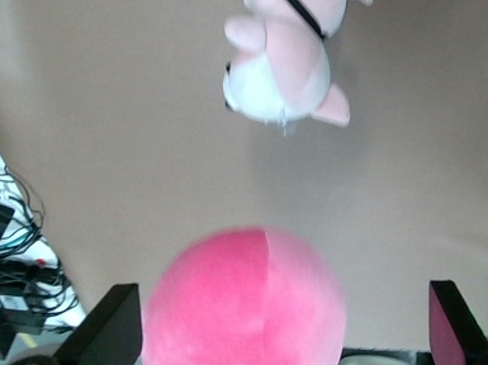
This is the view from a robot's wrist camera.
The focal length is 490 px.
How far does the pink toy at (279, 76) lie from the point of view of this shot?
roughly 48.2 cm
Left/right offset of the pink toy at (279, 76) with respect to the end effector?
left by 2.3 cm
wrist view, fingers at the pink toy at (279, 76), up or down?
up
